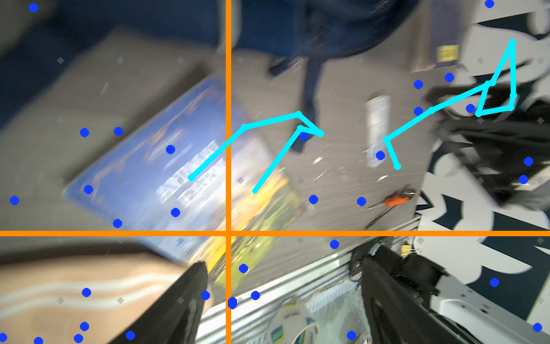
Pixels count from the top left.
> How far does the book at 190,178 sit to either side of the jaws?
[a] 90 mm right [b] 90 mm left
b
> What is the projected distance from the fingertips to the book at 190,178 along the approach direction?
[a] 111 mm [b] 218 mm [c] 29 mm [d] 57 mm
a
